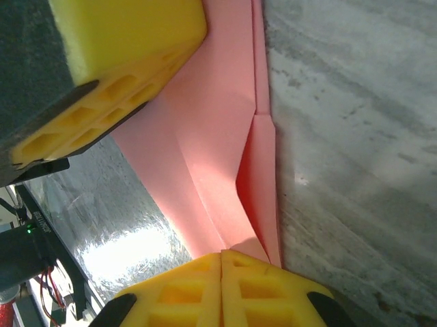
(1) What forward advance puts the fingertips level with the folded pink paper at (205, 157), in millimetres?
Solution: Roughly 11 millimetres
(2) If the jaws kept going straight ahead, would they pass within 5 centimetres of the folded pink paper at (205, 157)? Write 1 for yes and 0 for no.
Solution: 1
